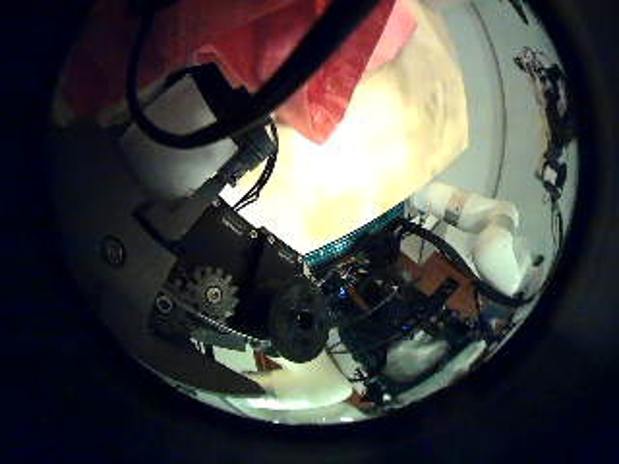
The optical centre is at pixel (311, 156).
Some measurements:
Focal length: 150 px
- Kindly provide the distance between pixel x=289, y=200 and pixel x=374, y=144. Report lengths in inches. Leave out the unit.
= 6.7
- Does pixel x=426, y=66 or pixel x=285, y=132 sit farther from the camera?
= pixel x=426, y=66
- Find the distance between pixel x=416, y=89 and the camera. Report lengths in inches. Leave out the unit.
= 10.2
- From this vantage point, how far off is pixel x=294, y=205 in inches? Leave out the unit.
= 8.5
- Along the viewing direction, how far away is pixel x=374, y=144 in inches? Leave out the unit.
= 9.6
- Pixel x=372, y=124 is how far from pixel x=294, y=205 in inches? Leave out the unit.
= 7.2
